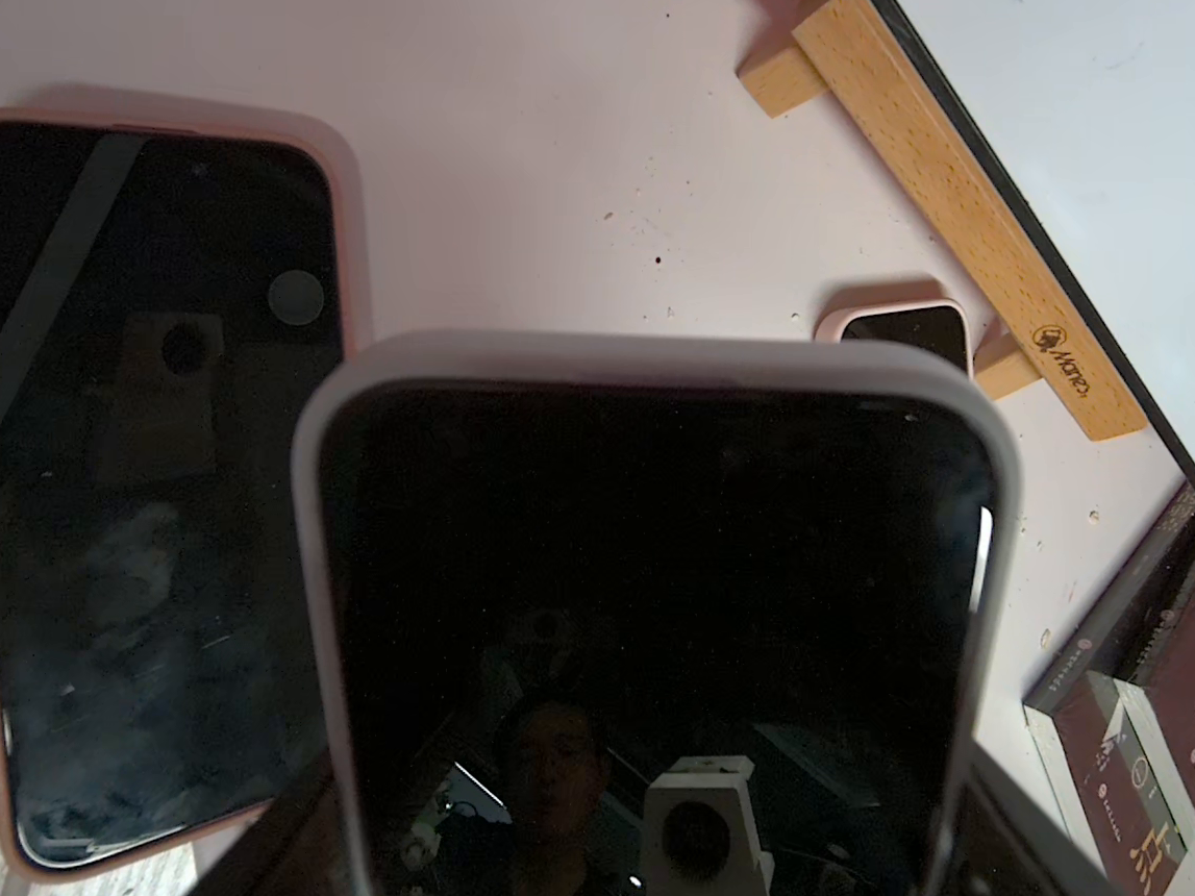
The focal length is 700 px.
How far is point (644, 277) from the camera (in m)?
0.229
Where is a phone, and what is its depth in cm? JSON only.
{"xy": [134, 250], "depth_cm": 15.2}
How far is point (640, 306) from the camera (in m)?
0.229
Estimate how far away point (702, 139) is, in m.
0.239
